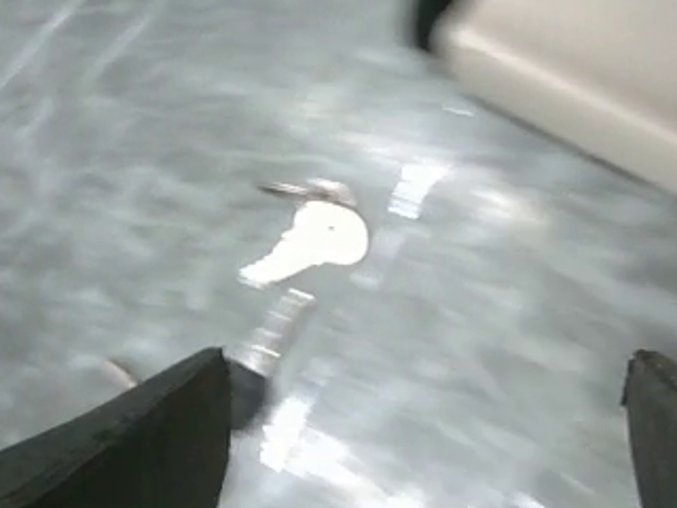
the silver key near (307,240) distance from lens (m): 0.293
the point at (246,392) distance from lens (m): 0.292
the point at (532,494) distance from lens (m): 0.252
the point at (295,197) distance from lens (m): 0.298
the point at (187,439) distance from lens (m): 0.128
